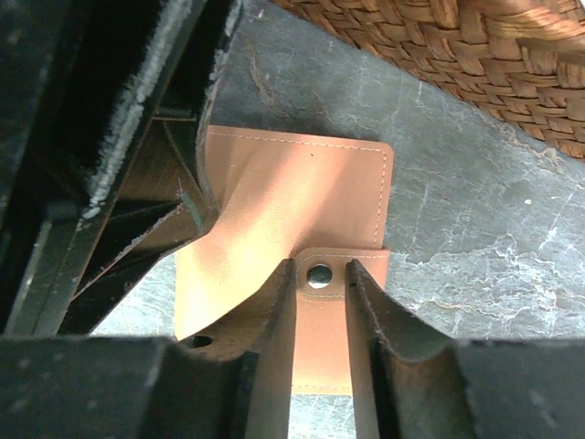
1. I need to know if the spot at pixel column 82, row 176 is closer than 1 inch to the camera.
no
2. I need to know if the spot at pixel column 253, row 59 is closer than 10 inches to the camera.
yes
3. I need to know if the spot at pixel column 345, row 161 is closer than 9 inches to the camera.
yes
